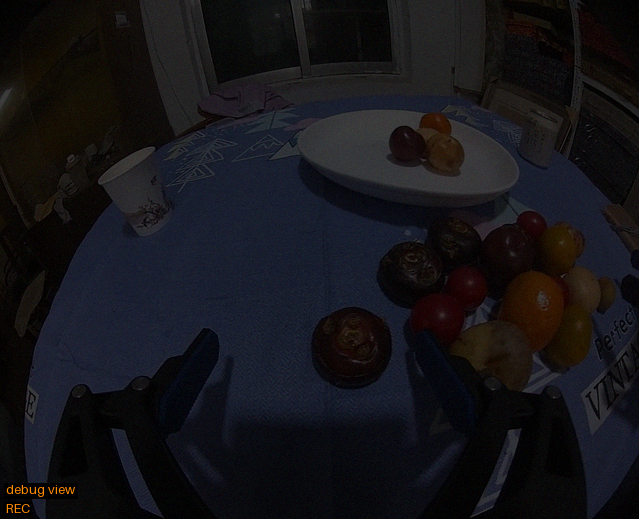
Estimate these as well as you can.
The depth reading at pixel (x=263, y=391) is 0.12 meters.
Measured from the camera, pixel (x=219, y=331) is 0.15 meters away.
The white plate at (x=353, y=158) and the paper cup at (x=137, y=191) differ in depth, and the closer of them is the paper cup.
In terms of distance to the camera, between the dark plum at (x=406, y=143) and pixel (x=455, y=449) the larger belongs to the dark plum at (x=406, y=143).
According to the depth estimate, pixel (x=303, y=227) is 0.21 meters from the camera.
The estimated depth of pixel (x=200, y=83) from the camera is 0.99 meters.
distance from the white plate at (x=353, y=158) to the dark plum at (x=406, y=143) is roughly 0.07 meters
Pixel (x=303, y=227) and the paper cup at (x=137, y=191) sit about 0.17 meters from each other.
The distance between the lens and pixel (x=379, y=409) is 0.11 meters.
